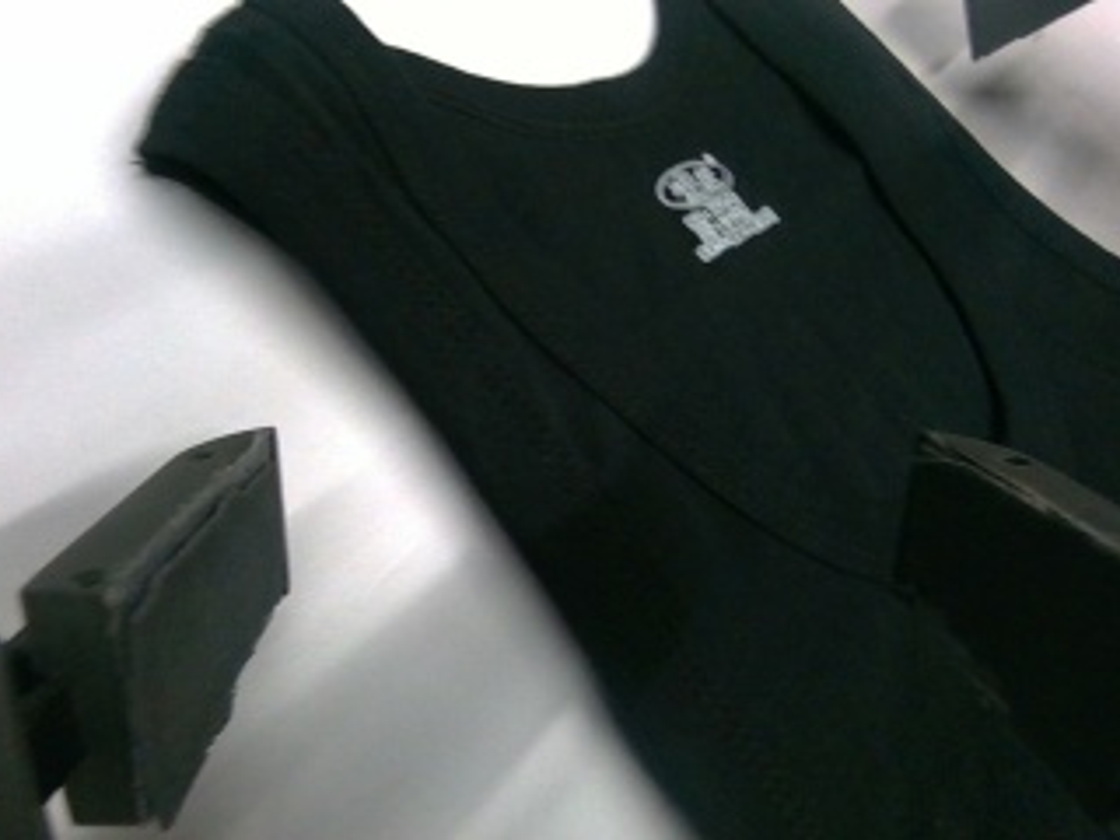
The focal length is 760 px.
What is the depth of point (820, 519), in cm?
14.7
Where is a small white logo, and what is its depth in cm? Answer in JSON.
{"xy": [719, 208], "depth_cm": 17.4}
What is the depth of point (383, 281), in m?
0.13
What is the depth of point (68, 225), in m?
0.12
